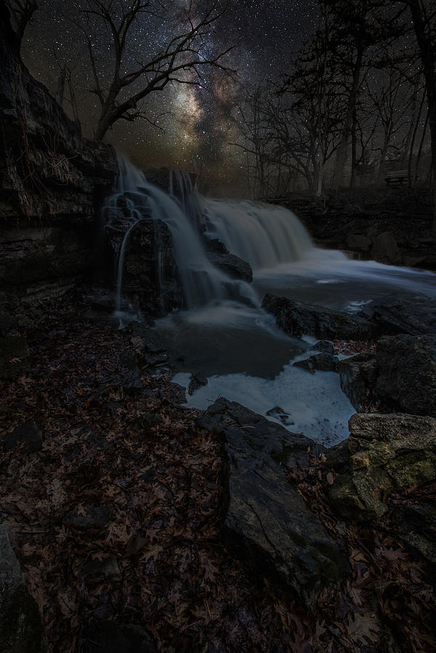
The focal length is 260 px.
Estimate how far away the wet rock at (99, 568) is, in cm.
217.4
